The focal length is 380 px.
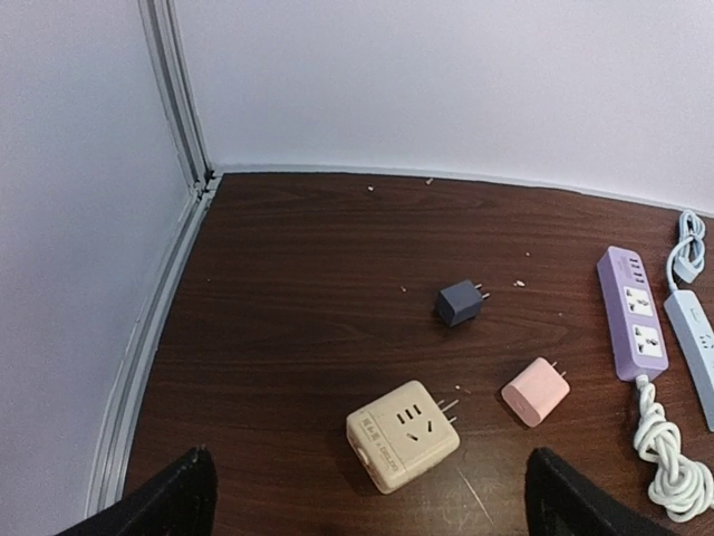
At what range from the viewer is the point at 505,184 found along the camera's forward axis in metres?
0.487

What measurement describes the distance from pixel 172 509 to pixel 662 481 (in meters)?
0.357

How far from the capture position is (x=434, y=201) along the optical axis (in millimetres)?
455

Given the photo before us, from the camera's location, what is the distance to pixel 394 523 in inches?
9.26

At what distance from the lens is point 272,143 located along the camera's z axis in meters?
0.482

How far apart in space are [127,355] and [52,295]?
0.124 meters

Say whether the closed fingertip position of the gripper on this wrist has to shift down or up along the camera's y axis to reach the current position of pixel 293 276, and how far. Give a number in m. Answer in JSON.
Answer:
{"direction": "up", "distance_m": 0.055}

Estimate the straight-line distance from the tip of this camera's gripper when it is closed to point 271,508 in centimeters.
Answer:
20.0

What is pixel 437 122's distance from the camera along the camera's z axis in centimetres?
45.3

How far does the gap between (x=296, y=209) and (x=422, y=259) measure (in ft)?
0.529

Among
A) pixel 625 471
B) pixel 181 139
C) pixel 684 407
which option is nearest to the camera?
pixel 625 471

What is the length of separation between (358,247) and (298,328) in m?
0.115

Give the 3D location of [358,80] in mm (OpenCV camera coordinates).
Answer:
(-10, -240, 413)

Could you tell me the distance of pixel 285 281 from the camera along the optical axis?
36.8 cm

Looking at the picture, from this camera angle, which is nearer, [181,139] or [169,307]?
[169,307]

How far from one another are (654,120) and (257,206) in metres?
0.579

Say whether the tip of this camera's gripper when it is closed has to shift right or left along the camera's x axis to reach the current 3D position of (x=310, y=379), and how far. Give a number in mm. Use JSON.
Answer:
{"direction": "left", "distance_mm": 49}

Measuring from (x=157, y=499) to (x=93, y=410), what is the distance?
0.300 metres

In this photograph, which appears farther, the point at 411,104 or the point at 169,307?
the point at 411,104

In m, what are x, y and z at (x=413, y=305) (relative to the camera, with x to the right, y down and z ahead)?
(0.044, 0.026, 0.358)

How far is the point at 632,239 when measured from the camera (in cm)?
43.6

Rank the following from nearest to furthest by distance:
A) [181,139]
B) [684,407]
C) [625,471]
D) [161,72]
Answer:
[625,471]
[684,407]
[161,72]
[181,139]

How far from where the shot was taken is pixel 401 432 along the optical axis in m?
0.225

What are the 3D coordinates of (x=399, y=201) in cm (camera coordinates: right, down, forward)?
(4.0, -9.4, 45.2)

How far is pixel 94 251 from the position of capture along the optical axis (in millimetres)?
289

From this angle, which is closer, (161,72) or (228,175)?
(161,72)

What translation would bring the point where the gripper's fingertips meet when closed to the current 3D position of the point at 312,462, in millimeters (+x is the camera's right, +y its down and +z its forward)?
(-43, 88, 169)
